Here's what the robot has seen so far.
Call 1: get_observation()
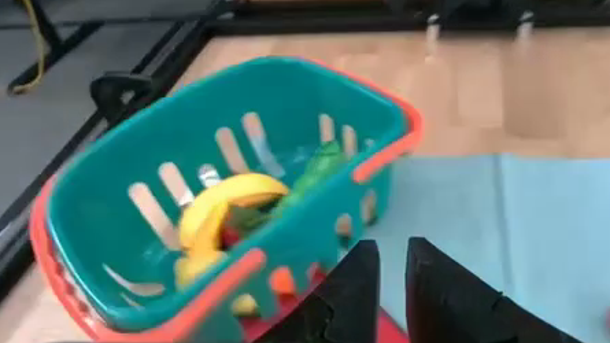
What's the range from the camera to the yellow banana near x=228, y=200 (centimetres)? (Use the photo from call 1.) 34.6 cm.
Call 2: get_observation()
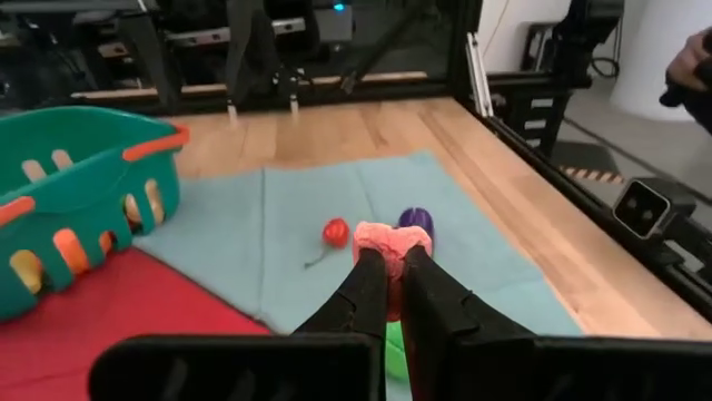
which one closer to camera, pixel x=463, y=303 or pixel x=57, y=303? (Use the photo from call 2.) Pixel x=463, y=303.
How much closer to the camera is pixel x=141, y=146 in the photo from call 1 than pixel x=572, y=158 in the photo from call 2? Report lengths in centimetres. 188.7 cm.
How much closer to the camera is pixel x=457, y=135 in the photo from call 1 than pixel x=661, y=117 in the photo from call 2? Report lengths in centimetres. 236.6 cm.
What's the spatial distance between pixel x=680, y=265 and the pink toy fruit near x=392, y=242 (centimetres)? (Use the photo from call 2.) 33.3 cm.
